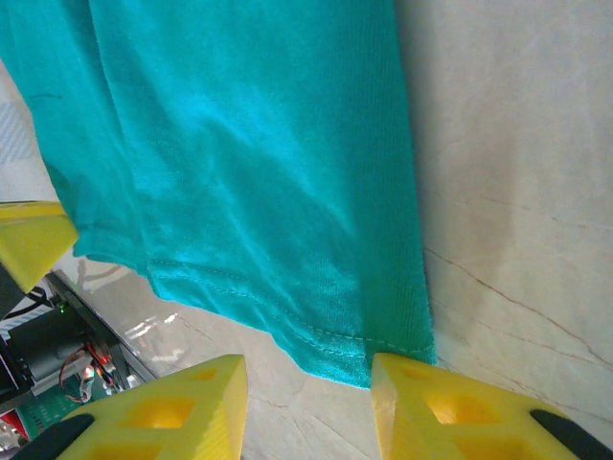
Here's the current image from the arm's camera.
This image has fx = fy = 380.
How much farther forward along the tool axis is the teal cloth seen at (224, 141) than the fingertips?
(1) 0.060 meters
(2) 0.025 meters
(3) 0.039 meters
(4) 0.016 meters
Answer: 3
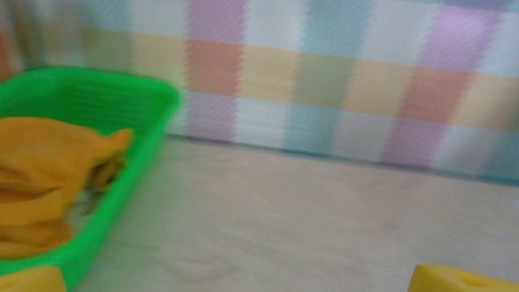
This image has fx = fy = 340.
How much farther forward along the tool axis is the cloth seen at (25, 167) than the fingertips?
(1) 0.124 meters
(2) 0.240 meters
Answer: 2
